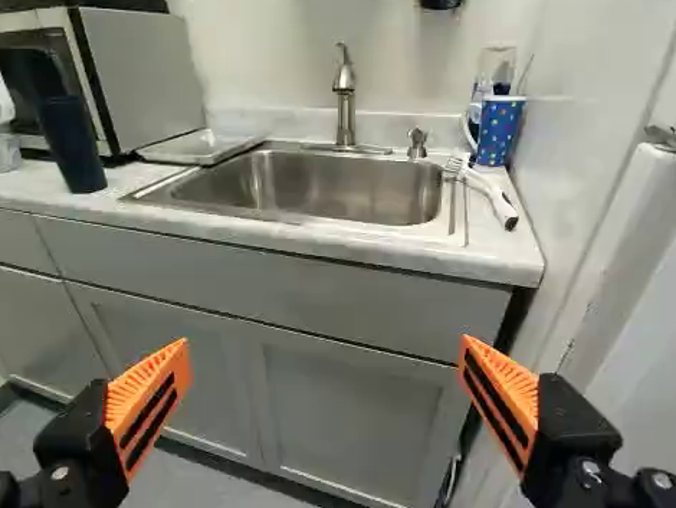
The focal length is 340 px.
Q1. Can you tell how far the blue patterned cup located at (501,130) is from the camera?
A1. Approximately 0.766 m

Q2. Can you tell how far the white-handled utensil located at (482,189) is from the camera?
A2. Approximately 0.669 m

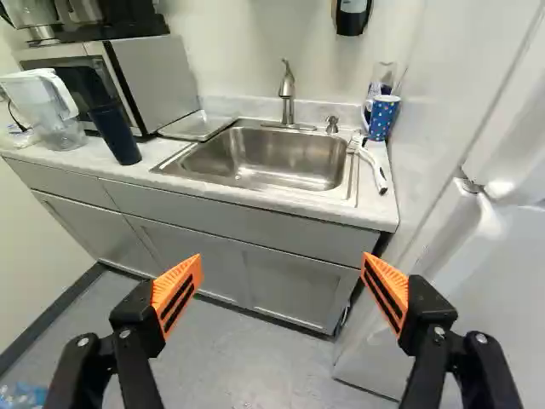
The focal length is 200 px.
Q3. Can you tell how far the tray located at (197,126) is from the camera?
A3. Approximately 0.902 m

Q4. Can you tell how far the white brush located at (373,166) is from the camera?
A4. Approximately 0.608 m

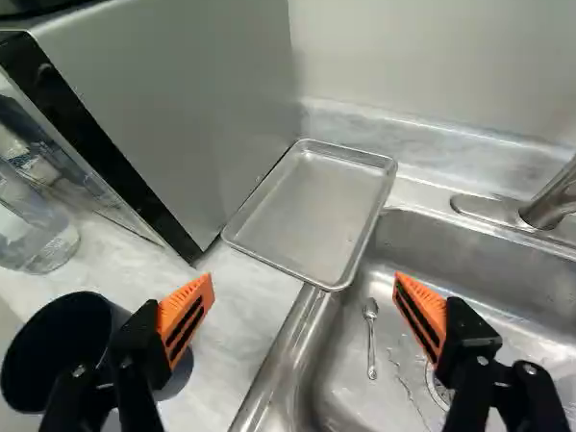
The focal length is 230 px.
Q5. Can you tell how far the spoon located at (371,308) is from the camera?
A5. Approximately 0.508 m

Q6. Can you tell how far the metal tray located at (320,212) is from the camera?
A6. Approximately 0.446 m

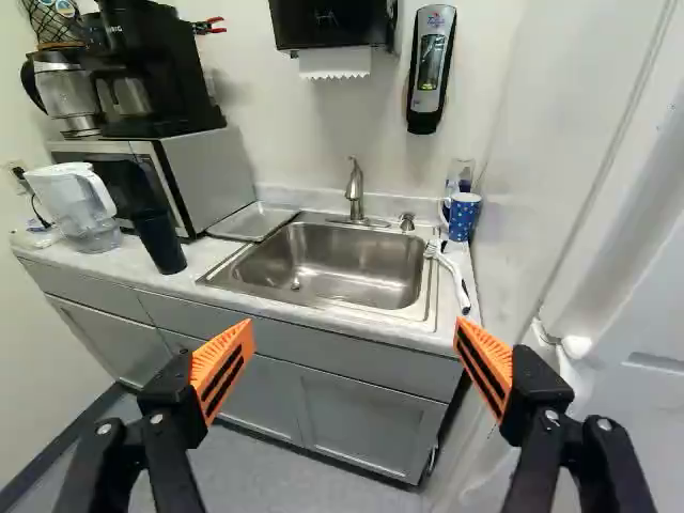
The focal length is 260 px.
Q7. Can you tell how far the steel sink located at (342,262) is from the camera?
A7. Approximately 1.000 m

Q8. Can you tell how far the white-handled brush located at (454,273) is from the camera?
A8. Approximately 0.673 m

